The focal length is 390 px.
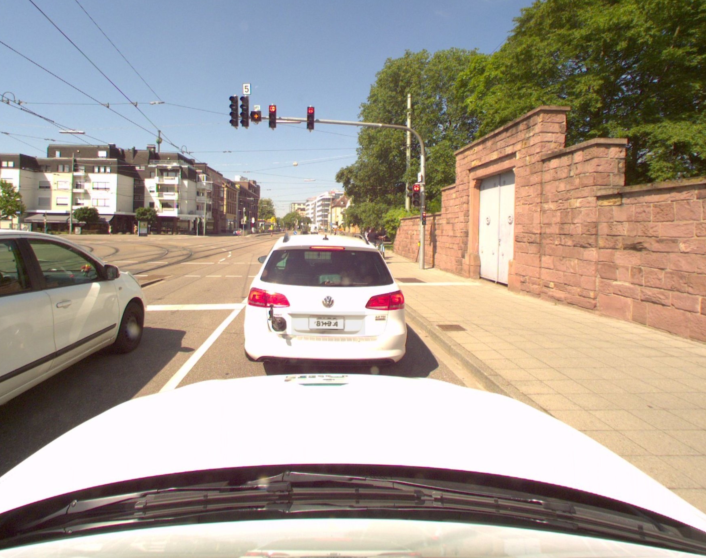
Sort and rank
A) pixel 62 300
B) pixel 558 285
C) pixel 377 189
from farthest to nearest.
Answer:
pixel 377 189
pixel 558 285
pixel 62 300

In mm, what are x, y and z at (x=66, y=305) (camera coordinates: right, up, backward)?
(-2610, -244, -3347)

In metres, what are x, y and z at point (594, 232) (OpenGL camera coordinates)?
(3.94, 0.80, -6.88)

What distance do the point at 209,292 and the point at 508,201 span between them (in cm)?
767

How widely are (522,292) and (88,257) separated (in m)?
8.25

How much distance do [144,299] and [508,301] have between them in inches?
256

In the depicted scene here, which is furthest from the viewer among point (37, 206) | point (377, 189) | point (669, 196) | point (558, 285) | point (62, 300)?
point (37, 206)

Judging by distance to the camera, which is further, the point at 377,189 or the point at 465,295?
the point at 377,189

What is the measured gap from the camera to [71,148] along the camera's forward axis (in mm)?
60666

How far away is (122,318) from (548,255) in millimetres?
7539

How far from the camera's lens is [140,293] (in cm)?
480

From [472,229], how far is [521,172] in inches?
125

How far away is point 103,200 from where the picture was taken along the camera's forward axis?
59.7 meters

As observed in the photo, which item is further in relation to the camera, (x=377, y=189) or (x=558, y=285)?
(x=377, y=189)

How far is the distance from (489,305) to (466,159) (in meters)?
6.04

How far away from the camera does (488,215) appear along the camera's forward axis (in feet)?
36.9

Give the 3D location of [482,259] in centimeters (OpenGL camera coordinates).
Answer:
(365, 61, -1175)

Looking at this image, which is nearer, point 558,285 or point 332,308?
point 332,308

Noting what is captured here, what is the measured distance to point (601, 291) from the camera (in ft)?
22.6

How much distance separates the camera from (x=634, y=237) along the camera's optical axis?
6.10 m

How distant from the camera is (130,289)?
4.59 m

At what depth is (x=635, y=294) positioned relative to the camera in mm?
6197

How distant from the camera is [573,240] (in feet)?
24.0
